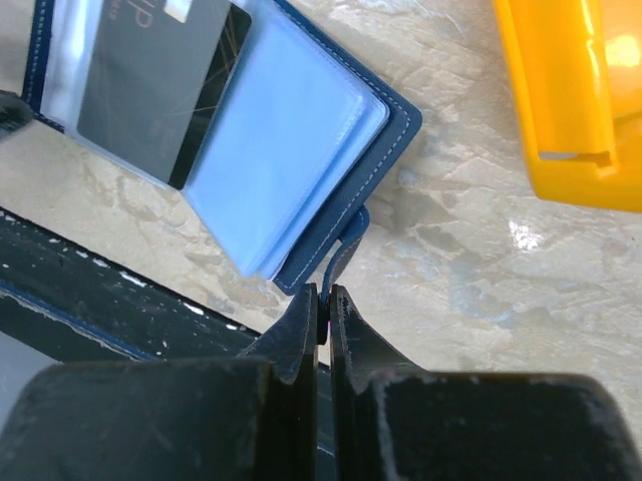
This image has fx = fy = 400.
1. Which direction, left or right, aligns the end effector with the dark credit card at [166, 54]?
left
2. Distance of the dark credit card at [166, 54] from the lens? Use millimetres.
153 millimeters
